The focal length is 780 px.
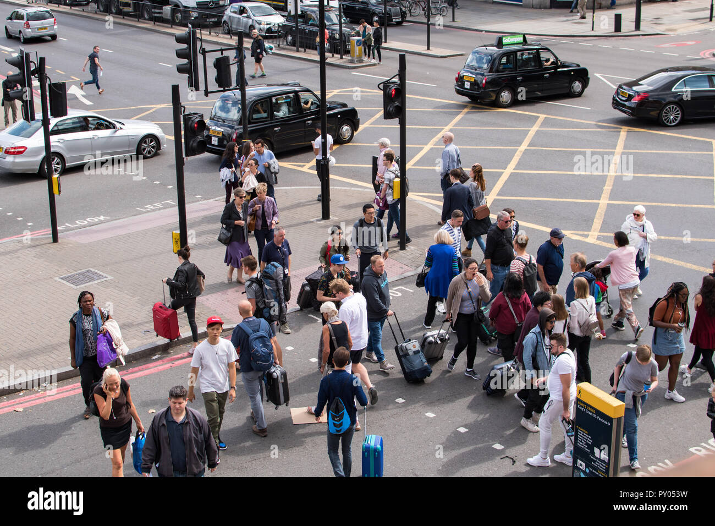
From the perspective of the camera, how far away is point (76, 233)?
1605 cm

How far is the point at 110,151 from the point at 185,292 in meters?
11.0

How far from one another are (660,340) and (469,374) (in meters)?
2.37

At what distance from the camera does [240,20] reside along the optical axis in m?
38.2

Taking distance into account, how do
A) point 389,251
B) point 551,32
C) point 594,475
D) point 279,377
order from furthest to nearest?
point 551,32 > point 389,251 > point 279,377 > point 594,475

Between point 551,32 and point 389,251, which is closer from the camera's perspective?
point 389,251

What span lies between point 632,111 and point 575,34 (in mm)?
16673

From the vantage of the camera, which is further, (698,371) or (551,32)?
(551,32)

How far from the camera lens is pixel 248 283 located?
10.1m

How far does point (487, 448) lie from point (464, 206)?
585 centimetres

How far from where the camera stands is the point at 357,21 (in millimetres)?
41750

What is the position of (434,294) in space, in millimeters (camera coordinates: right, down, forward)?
(1112, 455, 11289)

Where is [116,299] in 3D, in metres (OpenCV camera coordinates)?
(-3.91, 0.58, 12.71)

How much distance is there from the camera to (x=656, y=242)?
48.2ft

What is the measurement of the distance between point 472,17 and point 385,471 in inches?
1557

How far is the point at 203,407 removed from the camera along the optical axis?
375 inches

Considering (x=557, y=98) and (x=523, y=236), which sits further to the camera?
(x=557, y=98)

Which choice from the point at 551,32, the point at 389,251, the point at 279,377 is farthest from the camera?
the point at 551,32

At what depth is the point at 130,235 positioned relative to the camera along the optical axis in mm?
15805

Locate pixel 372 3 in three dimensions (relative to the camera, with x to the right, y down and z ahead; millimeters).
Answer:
(765, -13615, 41188)

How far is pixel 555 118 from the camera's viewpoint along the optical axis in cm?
2384

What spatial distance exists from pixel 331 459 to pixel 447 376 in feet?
9.57

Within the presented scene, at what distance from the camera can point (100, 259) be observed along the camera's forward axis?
14.4m
